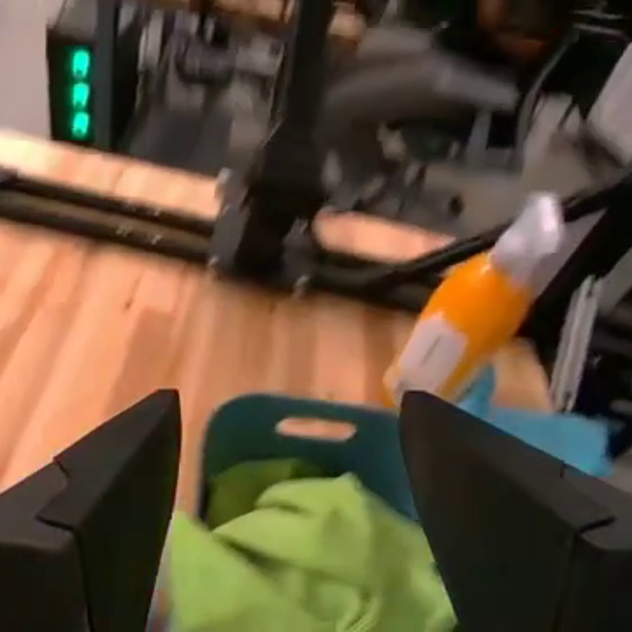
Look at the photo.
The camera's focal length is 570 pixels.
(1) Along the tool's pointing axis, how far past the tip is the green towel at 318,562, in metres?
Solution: 0.175
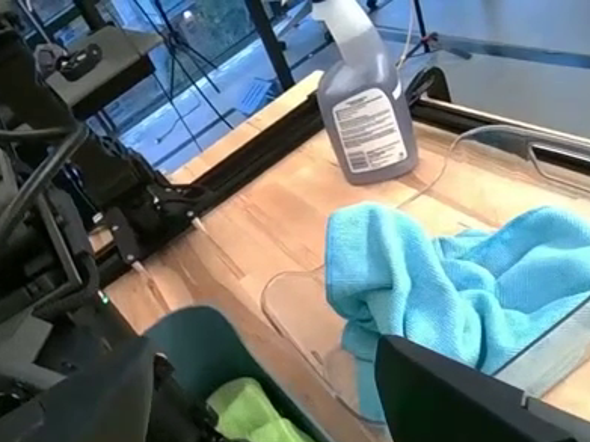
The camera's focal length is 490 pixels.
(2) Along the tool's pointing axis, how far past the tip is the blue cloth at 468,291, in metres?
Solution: 0.229
